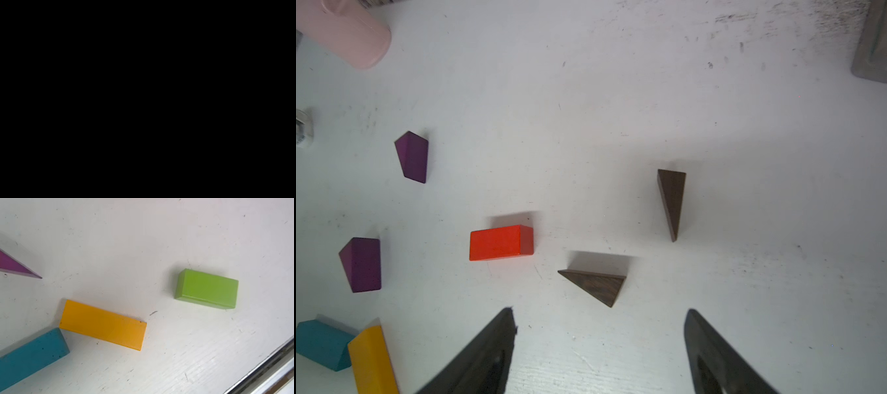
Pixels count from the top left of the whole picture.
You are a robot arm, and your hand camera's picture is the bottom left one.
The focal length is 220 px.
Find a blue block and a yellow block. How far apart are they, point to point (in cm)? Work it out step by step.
Blue block: pixel (21, 363), depth ≈ 22.4 cm
Yellow block: pixel (102, 324), depth ≈ 23.4 cm
Offset across the image ≈ 8.9 cm
Depth offset = 23.4 − 22.4 = 1.0 cm
Total distance = √(offset across the image² + depth offset²) = √(8.9² + 1.0²) = 9.0 cm
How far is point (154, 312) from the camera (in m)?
0.256
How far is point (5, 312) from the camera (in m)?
0.242
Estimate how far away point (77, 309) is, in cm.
23.4
